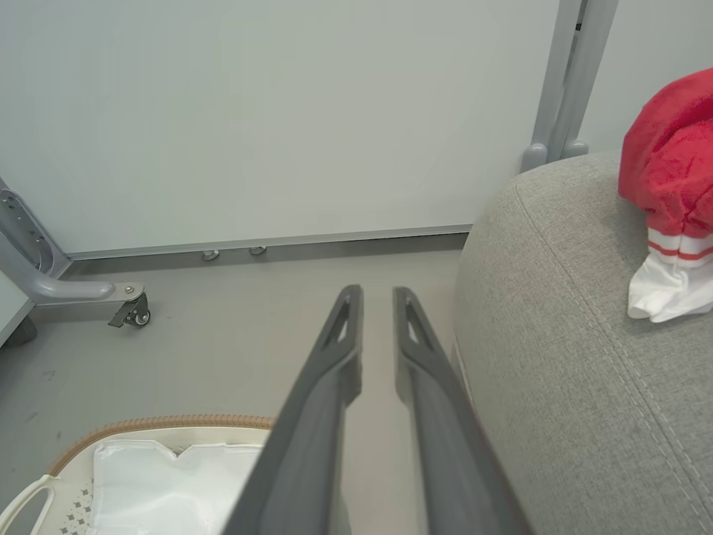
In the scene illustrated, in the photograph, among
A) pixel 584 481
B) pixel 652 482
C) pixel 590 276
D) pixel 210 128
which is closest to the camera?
pixel 652 482

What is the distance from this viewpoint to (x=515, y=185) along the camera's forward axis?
14.11 inches

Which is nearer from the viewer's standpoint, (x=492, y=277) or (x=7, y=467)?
(x=492, y=277)

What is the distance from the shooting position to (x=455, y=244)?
31.05 inches

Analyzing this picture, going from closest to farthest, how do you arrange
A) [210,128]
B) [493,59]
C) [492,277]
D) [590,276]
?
1. [590,276]
2. [492,277]
3. [493,59]
4. [210,128]

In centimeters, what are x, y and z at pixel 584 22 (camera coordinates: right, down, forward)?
(31.7, -34.0, 48.4)

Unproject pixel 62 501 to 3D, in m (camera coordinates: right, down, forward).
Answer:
(-0.304, 0.242, 0.366)

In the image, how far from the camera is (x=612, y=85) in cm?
53.3

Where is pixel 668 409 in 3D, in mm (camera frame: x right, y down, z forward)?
(158, 72, 177)

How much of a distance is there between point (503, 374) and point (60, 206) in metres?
0.819

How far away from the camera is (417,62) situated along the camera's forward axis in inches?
20.56

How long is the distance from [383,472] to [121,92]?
0.669 m

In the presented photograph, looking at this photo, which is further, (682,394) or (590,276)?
(590,276)

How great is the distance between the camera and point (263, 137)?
0.600m

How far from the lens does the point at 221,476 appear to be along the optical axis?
41.8 cm

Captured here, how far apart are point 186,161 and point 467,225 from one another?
528mm

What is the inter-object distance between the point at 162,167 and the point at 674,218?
2.282 ft

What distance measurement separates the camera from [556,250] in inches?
10.79

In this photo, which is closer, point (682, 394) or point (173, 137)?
point (682, 394)

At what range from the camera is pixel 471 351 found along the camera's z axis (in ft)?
1.254

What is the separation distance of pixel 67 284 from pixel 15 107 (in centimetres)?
30.5

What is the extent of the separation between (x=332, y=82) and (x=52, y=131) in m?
0.472

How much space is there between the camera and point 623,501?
176mm
